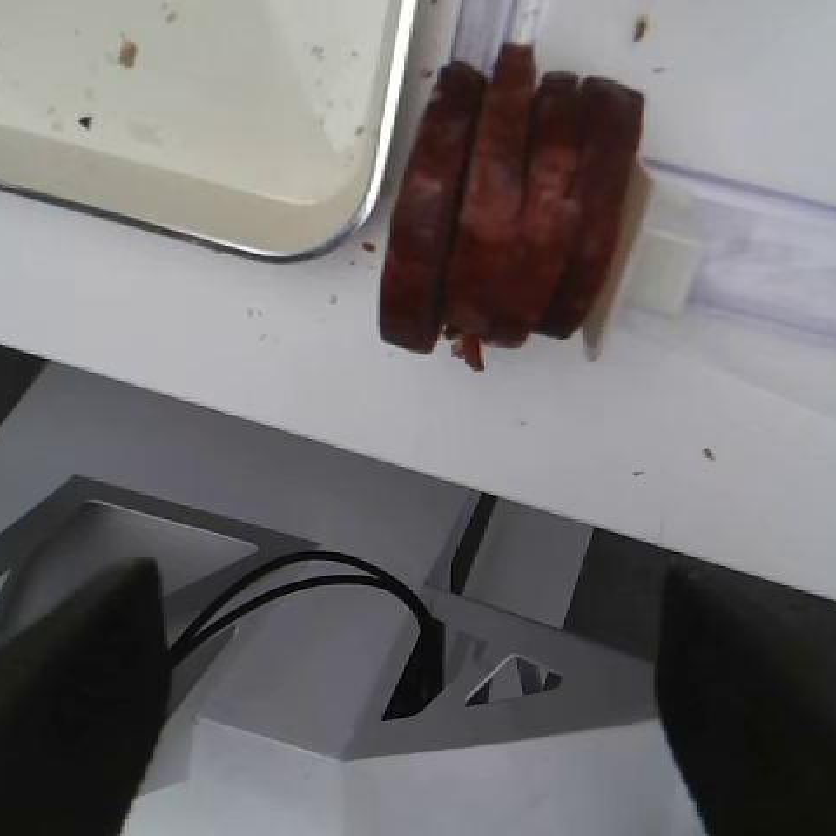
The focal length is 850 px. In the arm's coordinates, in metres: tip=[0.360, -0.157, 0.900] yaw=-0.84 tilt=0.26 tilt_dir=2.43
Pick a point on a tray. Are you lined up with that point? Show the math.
Tray: at (222, 122)
Spot straight below the gripper: (531, 325)
Offset right in the picture ≈ -0.087 m
Offset up in the picture ≈ 0.053 m
Picture right, in the arm's axes = (cos(yaw), sin(yaw)) = (cos(-0.84), sin(-0.84)) = (0.667, -0.745)
Picture up, in the arm's axes = (-sin(yaw), cos(yaw)) = (0.745, 0.667)
Move = offset right × picture right + offset up × picture up = -0.087 × (0.667, -0.745) + 0.053 × (0.745, 0.667) = (-0.019, 0.100) m
Goal = tip + move = (0.360, -0.157) + (-0.019, 0.100) = (0.341, -0.057) m
Length of the move = √((-0.019)² + 0.100²) = 0.102 m
Lined up (within 0.02 m)? 0.102 ≥ 0.02, so no
